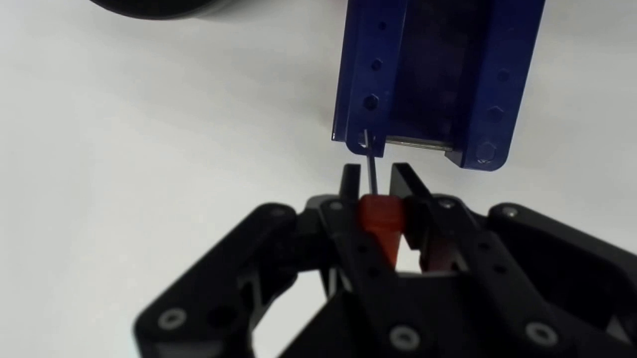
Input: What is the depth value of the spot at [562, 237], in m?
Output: 0.107
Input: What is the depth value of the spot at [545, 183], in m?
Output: 0.273
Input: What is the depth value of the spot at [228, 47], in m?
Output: 0.312
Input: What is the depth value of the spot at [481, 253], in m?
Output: 0.095
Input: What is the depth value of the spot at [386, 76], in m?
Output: 0.203
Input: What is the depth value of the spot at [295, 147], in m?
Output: 0.313
